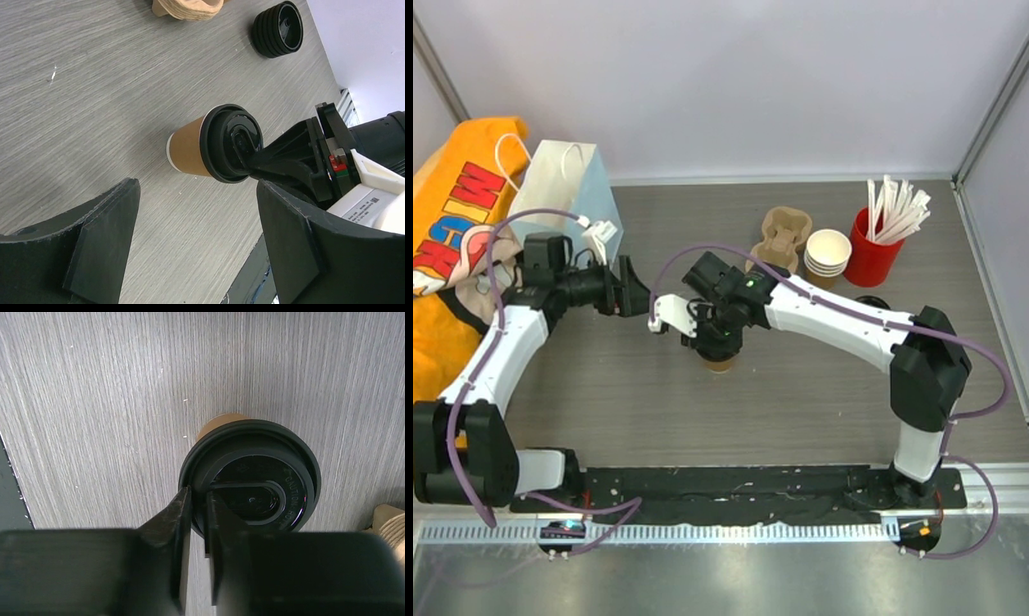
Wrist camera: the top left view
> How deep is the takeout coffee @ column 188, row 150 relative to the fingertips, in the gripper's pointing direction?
around 10.0 cm
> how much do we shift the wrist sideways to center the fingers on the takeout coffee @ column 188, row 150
1.3 cm to the left
